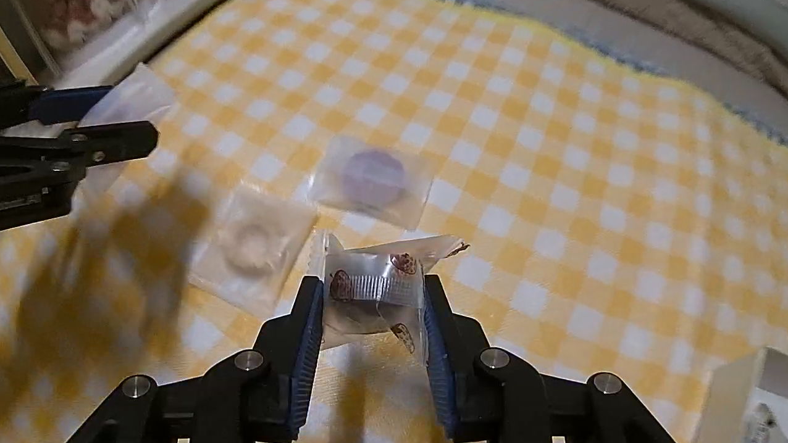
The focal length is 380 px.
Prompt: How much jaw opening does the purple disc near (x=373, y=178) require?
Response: Approximately 42 millimeters.

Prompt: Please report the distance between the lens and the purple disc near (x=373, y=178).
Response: Approximately 255 millimeters.

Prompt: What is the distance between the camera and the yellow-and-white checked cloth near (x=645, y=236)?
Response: Approximately 210 millimeters.

